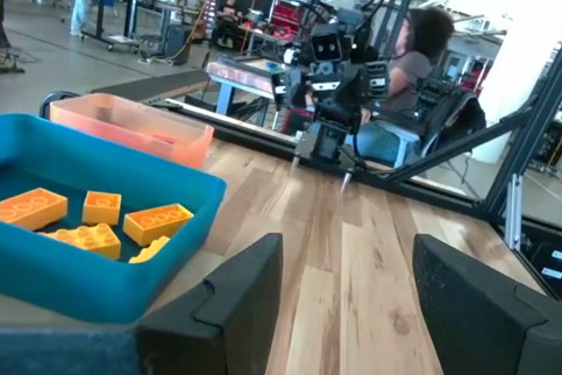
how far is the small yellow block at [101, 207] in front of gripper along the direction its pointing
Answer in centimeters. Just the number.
24.3
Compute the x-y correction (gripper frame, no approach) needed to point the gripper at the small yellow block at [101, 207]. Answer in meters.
0.227 to the left, 0.089 down
